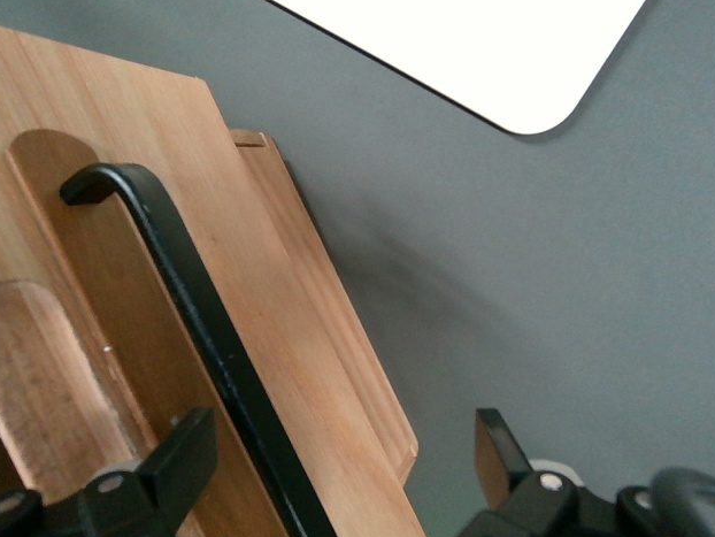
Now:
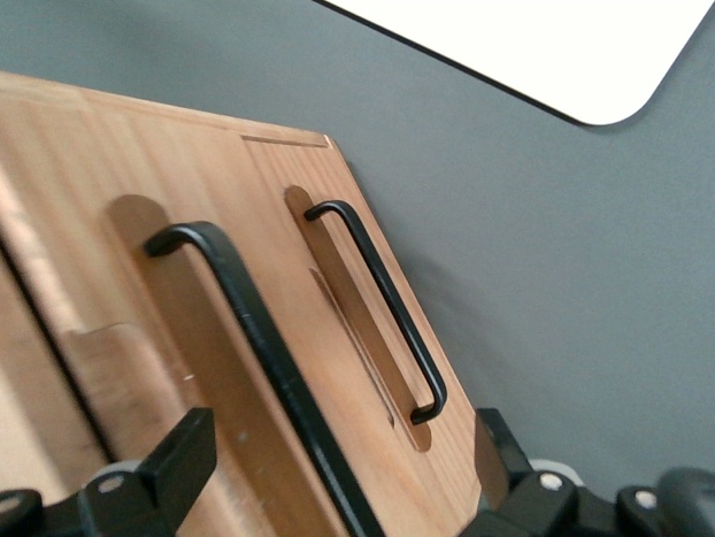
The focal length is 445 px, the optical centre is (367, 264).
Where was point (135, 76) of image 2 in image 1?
hidden
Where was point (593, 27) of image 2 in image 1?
[523, 33]
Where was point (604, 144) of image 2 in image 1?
[531, 153]
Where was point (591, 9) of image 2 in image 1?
[521, 15]
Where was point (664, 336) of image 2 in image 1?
[586, 348]
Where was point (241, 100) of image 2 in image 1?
hidden
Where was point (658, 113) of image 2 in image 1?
[584, 124]
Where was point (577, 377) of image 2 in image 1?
[503, 385]
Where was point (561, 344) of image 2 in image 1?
[488, 351]
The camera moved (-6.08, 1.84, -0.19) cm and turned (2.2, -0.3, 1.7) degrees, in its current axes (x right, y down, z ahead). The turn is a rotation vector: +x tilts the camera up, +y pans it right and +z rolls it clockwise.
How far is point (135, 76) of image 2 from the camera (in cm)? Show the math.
Match in image 1: hidden, so can't triangulate
Depth: about 50.4 cm
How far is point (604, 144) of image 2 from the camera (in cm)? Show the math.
Match in image 1: (531, 153)
Lens distortion: small
Corrected for the turn = (531, 153) rotated by (-2.2, 0.3, -1.7) degrees = (529, 166)
Shift in x = 529 - 604 = -75 px
Pixels from centre = 529 - 367 = 162 px
Depth = (focal length * move right - pixels from centre * move ahead) / shift = (445 * (-6.08) - 162 * (-0.19)) / (-75) = (-2705.6 - (-30.78)) / (-75) = -2674.82 / (-75) = 35.7 cm
